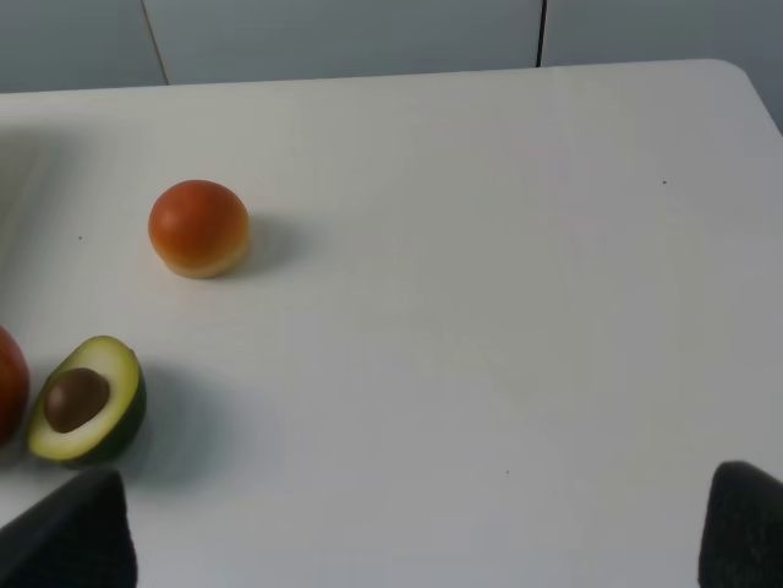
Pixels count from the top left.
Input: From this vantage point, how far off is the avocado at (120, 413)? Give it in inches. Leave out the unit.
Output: 15.2
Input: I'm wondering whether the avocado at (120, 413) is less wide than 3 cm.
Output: no
